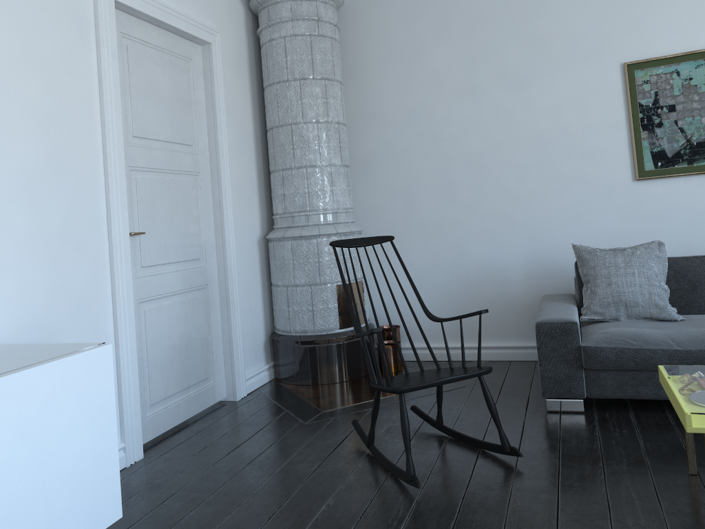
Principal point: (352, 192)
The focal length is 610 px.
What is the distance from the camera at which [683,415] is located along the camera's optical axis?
1.98 m

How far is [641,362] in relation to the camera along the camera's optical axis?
3.04m

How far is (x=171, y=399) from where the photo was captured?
3435 mm

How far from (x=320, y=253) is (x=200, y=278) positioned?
0.85 m

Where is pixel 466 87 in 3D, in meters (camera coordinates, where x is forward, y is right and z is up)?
(4.54, 0.85, 0.78)

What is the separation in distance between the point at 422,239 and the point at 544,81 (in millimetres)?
1457

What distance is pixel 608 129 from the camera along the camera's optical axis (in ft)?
13.8

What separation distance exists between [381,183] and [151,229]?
1.93m

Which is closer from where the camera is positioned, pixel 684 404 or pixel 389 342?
pixel 389 342

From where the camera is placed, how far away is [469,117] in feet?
14.9

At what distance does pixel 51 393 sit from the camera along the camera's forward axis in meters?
1.91

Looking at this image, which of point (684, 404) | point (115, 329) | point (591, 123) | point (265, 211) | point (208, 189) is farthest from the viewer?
point (684, 404)

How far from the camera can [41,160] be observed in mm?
2658

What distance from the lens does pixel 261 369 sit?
14.0 feet

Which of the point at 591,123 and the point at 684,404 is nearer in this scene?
the point at 591,123

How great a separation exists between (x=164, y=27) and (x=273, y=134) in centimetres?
110

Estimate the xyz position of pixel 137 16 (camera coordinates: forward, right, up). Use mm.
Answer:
(3436, -1219, 993)

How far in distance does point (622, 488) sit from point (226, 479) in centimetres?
164

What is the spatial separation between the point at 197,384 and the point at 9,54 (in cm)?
213

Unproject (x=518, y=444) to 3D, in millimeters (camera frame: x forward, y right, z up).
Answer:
(2820, 770, -1174)

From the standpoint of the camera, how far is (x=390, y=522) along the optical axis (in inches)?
86.5

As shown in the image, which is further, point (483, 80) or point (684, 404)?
point (684, 404)

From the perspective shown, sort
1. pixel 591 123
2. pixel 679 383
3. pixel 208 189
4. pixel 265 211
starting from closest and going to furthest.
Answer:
pixel 208 189, pixel 591 123, pixel 265 211, pixel 679 383
